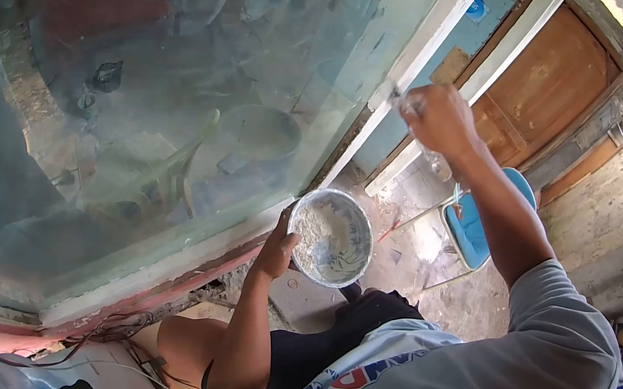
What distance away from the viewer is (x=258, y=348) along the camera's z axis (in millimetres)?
378

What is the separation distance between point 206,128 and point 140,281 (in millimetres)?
1146

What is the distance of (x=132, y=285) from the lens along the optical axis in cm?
44.6

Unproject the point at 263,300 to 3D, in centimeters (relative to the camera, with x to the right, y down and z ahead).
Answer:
(-8.4, 18.9, 43.5)

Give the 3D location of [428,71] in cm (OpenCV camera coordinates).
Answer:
(48.7, -50.0, 93.0)

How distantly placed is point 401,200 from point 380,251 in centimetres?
43.5

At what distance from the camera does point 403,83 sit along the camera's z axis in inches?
14.18

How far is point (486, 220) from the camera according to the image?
11.85 inches

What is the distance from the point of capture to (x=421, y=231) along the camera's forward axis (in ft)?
5.589

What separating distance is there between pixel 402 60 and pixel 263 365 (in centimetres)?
52.4

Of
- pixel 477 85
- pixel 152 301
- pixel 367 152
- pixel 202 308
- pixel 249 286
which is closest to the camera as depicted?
pixel 249 286

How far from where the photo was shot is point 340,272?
0.561 metres

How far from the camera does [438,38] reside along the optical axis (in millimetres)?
290

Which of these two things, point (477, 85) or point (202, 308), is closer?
point (202, 308)

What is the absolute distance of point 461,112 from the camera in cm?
29.2

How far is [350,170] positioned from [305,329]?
45.06 inches

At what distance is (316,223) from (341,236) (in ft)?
0.236

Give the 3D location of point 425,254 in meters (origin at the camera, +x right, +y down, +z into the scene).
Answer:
(0.763, 0.428, 1.643)

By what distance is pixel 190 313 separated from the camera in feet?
2.071

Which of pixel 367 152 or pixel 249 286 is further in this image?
pixel 367 152

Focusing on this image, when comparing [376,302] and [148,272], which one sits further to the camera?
[376,302]

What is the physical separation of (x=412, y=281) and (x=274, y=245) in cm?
133.3

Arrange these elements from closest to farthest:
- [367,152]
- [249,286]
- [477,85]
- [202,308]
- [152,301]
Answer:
[249,286] → [152,301] → [202,308] → [477,85] → [367,152]
